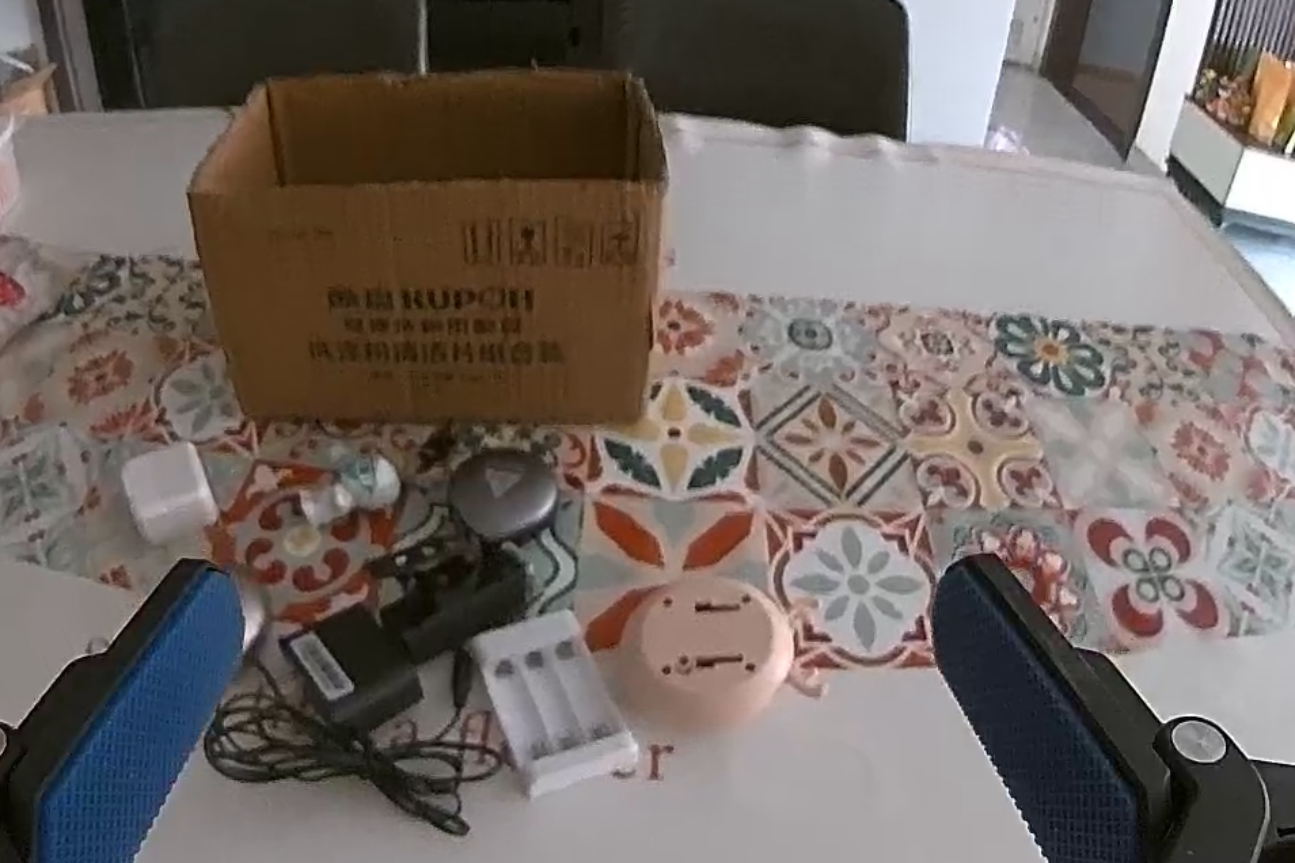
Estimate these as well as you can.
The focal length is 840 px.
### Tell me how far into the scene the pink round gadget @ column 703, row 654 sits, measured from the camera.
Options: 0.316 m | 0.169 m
0.316 m

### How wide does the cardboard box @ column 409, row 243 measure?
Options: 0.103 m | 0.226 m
0.226 m

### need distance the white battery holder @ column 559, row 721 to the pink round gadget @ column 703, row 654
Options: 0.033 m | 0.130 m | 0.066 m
0.066 m

